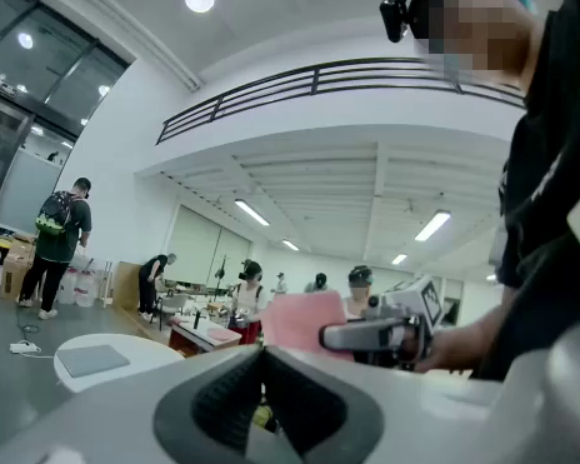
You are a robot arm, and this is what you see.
Find the distance between the spot at pixel <241, 116> and the camera.
[1] 0.31 meters [2] 1.12 meters [3] 0.59 meters [4] 2.13 meters
Answer: [4]
I'd like the distance from the camera to the spot at pixel <234, 145>.
[1] 2.05 meters [2] 3.17 meters
Answer: [1]
depth from camera for the spot at pixel <146, 160>
[1] 2.81 meters [2] 13.48 meters [3] 6.16 meters [4] 29.50 meters
Answer: [1]
What's the distance from my viewpoint to the spot at pixel <280, 249>?
[1] 3.88 meters [2] 6.44 meters [3] 10.71 meters [4] 2.33 meters
Answer: [2]
Check whether the distance from the camera to the spot at pixel <155, 154> exceeds 7 meters.
[1] Yes [2] No
Answer: [2]
How far are the spot at pixel <206, 110> and the spot at pixel <146, 160> from each other?
[1] 2.95 meters [2] 1.44 meters [3] 2.06 meters
Answer: [2]
How far does the spot at pixel <251, 178> lie from the point of view of this shot?
[1] 7.03 meters [2] 3.20 meters
Answer: [2]
